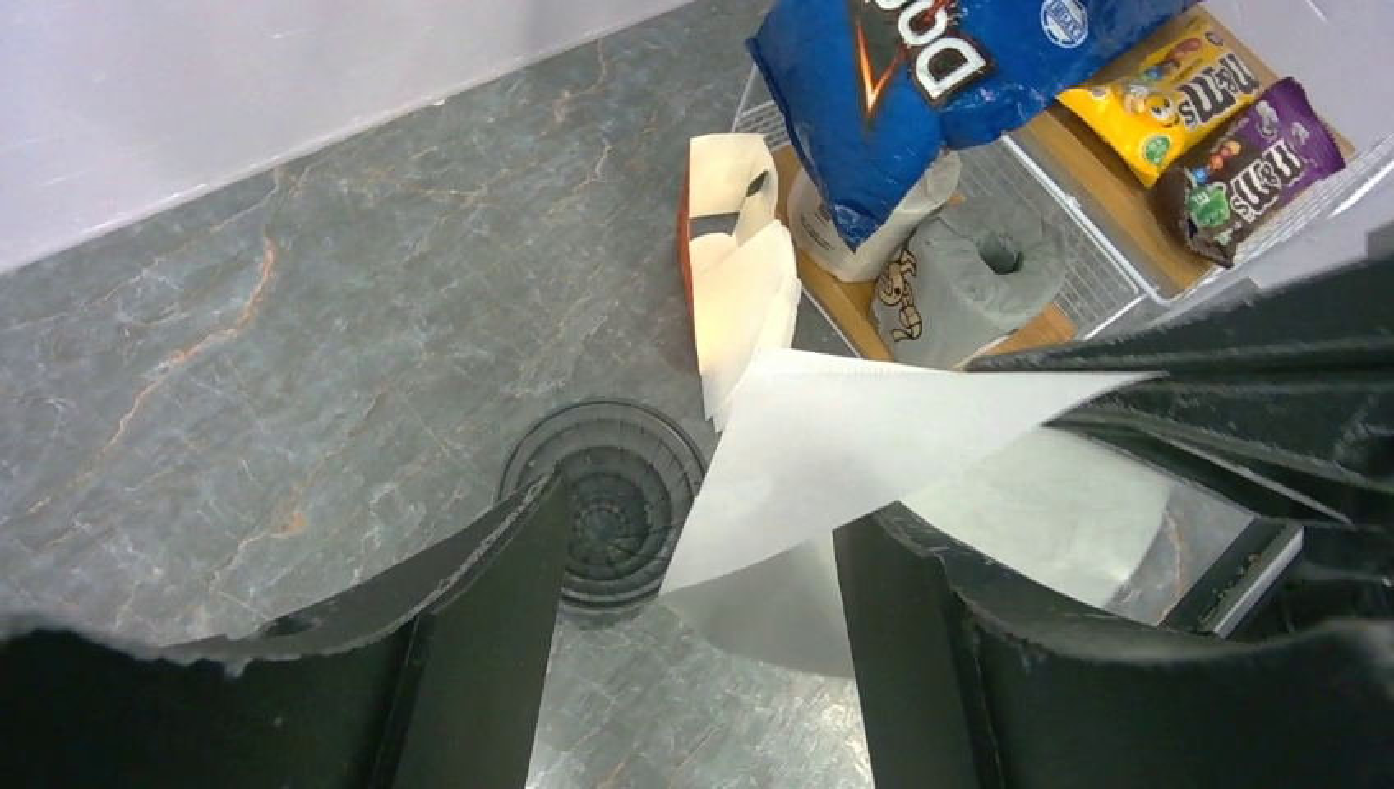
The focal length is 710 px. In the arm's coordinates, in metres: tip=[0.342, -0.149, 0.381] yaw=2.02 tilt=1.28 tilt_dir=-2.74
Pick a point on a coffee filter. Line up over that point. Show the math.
Coffee filter: at (857, 446)
Spot straight below the gripper: (621, 631)
Error right in the picture: about 0.037 m
Error up in the picture: about 0.011 m
Picture right, in the arm's axes = (cos(yaw), sin(yaw)) = (cos(2.02), sin(2.02)) = (-0.434, 0.901)
Picture up, in the arm's axes = (-sin(yaw), cos(yaw)) = (-0.901, -0.434)
Move = error right * picture right + error up * picture up = 0.037 * (-0.434, 0.901) + 0.011 * (-0.901, -0.434) = (-0.026, 0.029) m
Goal = tip + move = (0.342, -0.149) + (-0.026, 0.029) = (0.316, -0.120) m
Distance to move = sqrt((-0.026)^2 + 0.029^2) = 0.039 m
Lined up before moving (within 0.02 m)? 0.039 >= 0.02, so no
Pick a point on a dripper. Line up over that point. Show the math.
Dripper: at (613, 502)
Spot straight below the gripper: (621, 631)
Error right in the picture: about -0.012 m
Error up in the picture: about 0.060 m
Picture right, in the arm's axes = (cos(yaw), sin(yaw)) = (cos(2.02), sin(2.02)) = (-0.434, 0.901)
Picture up, in the arm's axes = (-sin(yaw), cos(yaw)) = (-0.901, -0.434)
Move = error right * picture right + error up * picture up = -0.012 * (-0.434, 0.901) + 0.060 * (-0.901, -0.434) = (-0.049, -0.037) m
Goal = tip + move = (0.342, -0.149) + (-0.049, -0.037) = (0.293, -0.186) m
Distance to move = sqrt((-0.049)^2 + (-0.037)^2) = 0.061 m
Lined up before moving (within 0.02 m)? 0.061 >= 0.02, so no
